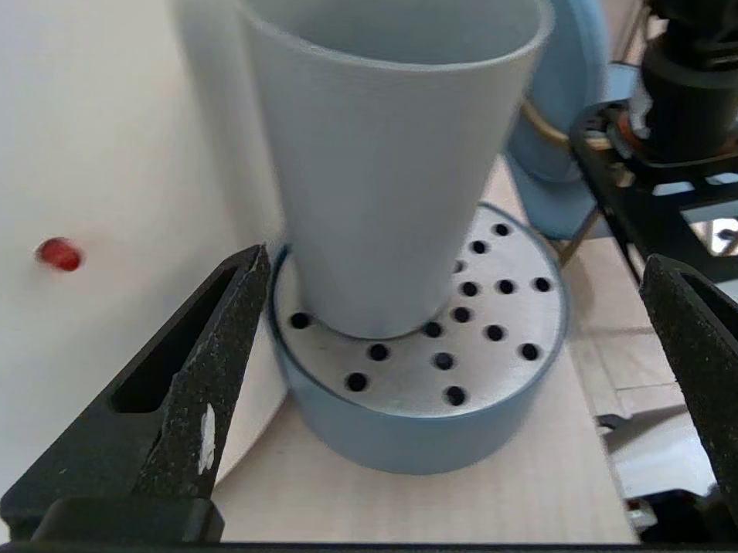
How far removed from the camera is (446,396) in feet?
0.607

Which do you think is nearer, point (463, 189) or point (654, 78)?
point (463, 189)

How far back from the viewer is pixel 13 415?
0.117 meters

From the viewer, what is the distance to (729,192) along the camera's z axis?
37.6 cm

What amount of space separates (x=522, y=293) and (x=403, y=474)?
92 millimetres

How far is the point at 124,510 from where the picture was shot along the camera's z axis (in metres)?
0.067

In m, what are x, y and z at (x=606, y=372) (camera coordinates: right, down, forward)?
(0.570, 0.231, 1.155)

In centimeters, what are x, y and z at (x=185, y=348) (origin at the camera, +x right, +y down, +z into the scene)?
(-3.6, 1.4, 10.2)

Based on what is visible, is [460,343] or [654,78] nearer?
[460,343]

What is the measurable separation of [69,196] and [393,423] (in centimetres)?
12.3

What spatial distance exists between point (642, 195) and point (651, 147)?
46 mm

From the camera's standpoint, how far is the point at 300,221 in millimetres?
158

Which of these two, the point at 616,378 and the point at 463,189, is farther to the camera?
the point at 616,378

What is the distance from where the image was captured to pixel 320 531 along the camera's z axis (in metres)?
0.193

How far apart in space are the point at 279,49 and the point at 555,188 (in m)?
0.862

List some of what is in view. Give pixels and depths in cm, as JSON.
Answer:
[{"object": "tray", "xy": [457, 361], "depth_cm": 19.2}]

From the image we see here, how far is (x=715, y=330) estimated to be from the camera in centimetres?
9.2

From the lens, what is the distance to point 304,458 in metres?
0.212
